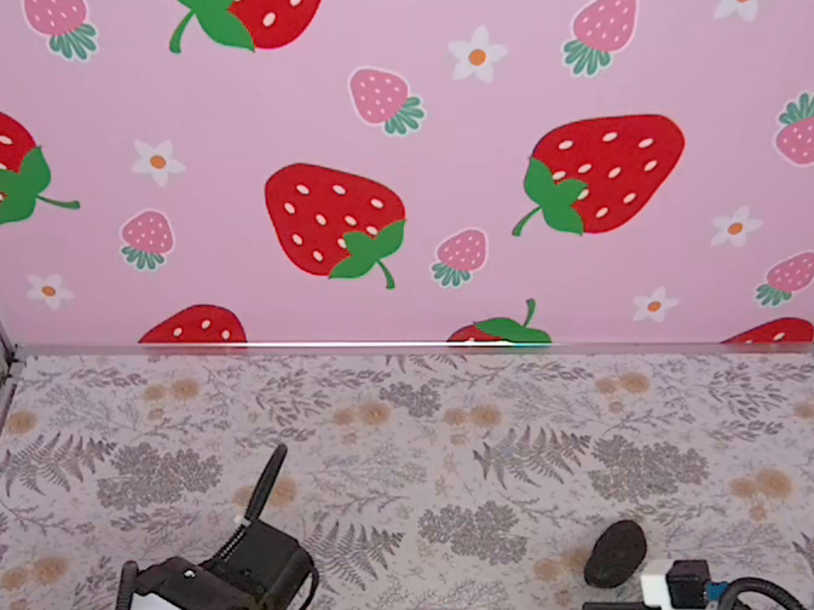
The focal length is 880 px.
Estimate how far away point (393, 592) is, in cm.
100.2
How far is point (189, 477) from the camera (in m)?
1.105
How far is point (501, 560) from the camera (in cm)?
102.8
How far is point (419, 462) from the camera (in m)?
1.122
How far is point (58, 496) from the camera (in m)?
1.090
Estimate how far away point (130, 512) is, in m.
1.072
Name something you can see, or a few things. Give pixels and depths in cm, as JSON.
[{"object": "dark avocado", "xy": [617, 551], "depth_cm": 99.5}]
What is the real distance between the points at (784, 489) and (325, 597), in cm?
58.2
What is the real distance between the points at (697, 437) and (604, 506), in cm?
18.1
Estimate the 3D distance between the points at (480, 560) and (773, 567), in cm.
33.9
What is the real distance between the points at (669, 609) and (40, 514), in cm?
74.4
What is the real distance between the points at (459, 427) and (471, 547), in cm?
18.4
